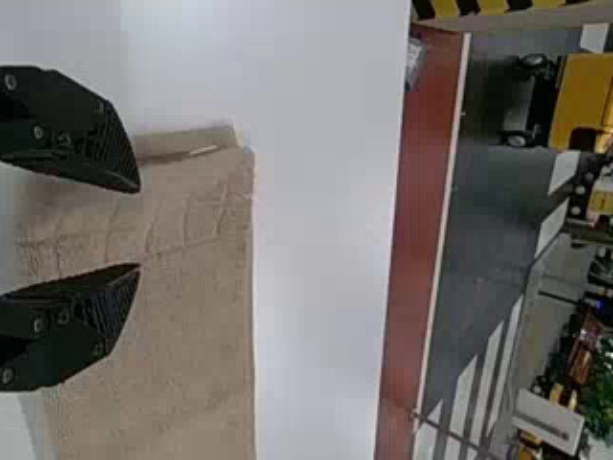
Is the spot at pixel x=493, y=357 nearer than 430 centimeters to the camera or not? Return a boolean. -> False
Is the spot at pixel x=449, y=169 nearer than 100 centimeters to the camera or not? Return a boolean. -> False
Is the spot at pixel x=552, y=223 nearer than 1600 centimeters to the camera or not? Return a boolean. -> True
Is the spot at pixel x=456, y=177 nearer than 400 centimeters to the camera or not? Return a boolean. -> True
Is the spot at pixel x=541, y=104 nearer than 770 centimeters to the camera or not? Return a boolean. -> True
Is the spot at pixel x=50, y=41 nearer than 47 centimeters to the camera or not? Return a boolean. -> True
